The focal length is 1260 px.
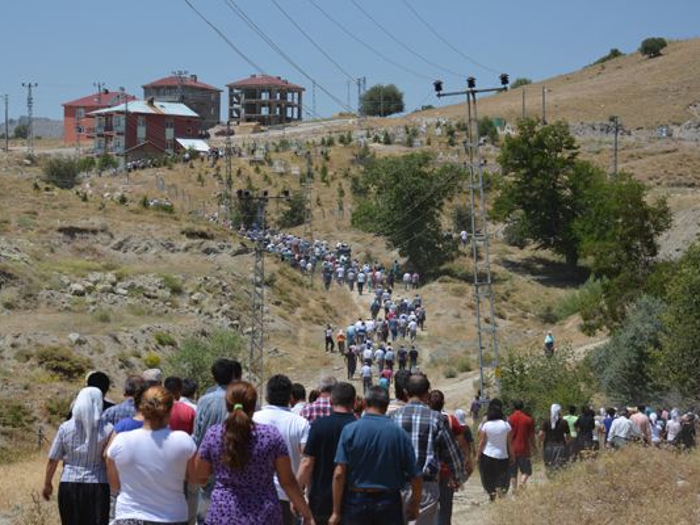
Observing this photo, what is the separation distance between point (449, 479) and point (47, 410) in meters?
25.8

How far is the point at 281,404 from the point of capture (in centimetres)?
862

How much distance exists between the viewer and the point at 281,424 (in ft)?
27.7

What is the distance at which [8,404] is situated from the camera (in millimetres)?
33892

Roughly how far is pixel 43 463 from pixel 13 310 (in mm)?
27258

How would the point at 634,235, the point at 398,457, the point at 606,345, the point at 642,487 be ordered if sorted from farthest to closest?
the point at 634,235 → the point at 606,345 → the point at 642,487 → the point at 398,457

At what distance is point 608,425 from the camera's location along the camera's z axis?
19506 mm

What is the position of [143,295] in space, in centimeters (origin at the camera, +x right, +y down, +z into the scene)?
(-824, 134, 5030)

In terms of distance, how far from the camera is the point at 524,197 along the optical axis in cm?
7133

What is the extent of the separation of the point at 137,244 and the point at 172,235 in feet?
8.27

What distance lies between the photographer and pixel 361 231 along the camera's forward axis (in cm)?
7713

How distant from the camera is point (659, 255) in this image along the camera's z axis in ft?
205

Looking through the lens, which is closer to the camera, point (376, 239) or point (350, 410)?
point (350, 410)

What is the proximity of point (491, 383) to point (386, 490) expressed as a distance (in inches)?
1095

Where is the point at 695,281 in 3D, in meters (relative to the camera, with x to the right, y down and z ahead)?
(8.02, 0.44, 29.23)

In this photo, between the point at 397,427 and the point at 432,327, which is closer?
the point at 397,427

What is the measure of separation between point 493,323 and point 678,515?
19321 mm

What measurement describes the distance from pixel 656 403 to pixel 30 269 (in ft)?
94.1

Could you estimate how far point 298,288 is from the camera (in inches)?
2272

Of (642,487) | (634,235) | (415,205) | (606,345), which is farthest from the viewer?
(415,205)

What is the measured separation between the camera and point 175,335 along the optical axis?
45.4m

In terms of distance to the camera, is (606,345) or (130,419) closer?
(130,419)

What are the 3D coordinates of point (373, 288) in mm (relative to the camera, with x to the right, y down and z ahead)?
(1096, 1188, 58377)
